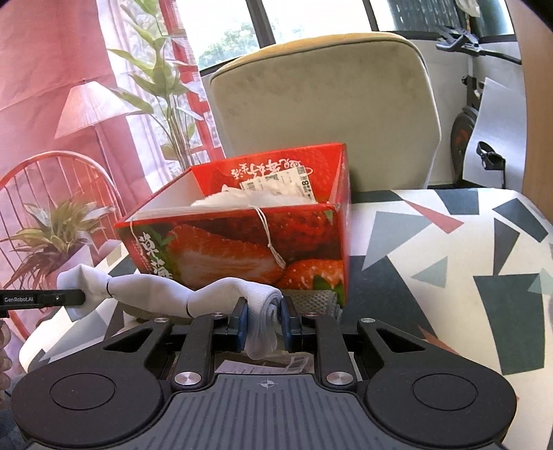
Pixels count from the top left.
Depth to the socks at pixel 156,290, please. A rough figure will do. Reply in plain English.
About 0.19m.
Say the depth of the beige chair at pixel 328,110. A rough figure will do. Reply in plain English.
About 0.40m.
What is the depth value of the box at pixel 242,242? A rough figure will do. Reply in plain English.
Estimated at 0.26m.
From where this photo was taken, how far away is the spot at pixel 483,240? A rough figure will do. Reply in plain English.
It's 0.28m away.
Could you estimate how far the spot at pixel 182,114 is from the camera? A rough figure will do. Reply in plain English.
0.77m from the camera.
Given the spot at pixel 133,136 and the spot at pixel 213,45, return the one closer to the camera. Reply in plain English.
the spot at pixel 133,136
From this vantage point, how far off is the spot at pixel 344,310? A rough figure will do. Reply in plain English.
Approximately 0.27m.
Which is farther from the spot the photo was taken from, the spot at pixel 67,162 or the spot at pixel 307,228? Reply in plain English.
The spot at pixel 67,162, it's more distant.
